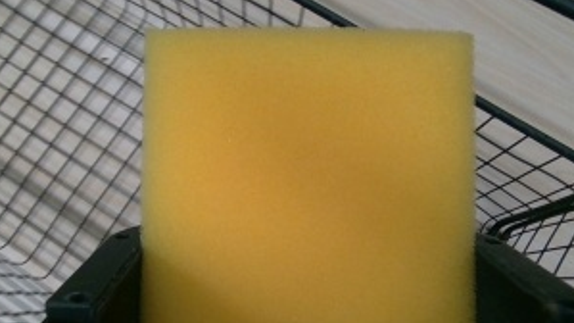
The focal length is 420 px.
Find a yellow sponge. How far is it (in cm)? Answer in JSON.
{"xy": [310, 239], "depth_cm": 8.0}
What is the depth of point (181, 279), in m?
0.081
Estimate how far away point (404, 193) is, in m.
0.081
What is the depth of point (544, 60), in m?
0.222
